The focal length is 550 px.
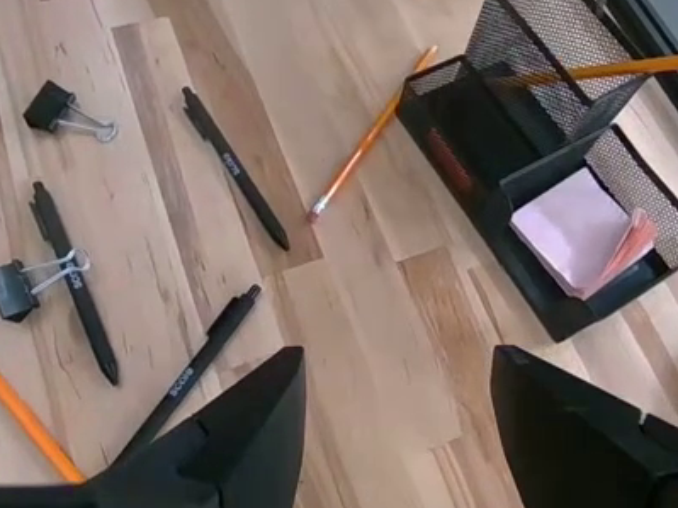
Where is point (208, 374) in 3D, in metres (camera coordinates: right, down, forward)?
(-0.077, 0.072, 0.327)

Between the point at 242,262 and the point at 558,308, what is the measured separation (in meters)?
0.203

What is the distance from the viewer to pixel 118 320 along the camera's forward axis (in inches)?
13.18

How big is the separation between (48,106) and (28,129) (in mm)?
23

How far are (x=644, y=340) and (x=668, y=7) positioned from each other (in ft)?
6.078

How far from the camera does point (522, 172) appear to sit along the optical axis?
1.120ft

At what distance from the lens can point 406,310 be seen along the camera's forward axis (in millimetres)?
354

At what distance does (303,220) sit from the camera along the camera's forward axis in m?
0.372

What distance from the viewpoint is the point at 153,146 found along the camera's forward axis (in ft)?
1.257

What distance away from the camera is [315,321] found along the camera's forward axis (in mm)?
345

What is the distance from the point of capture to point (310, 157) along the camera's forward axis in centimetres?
39.1

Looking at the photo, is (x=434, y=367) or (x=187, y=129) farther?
(x=187, y=129)

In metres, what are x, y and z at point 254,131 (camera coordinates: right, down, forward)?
(-0.059, -0.086, 0.395)

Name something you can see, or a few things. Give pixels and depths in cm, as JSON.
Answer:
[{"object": "orange pencil", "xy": [617, 68], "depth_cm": 31.2}]

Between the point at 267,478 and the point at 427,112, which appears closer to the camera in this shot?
the point at 267,478

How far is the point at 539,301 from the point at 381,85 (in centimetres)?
19.8

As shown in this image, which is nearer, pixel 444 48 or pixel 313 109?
pixel 313 109

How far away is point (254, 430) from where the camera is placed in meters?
0.070
